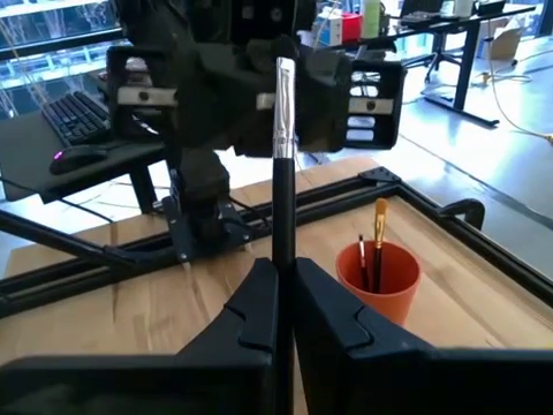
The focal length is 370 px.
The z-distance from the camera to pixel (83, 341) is 488 mm.
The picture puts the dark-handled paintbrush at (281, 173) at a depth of 105 mm.
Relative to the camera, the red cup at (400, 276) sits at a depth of 425 mm.
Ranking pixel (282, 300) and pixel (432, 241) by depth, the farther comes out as pixel (432, 241).
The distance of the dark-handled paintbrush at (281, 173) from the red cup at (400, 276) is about 358 mm.
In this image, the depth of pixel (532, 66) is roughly 4091 mm.
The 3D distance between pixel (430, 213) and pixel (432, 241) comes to 67 mm.
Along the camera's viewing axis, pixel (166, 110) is 221 mm out.
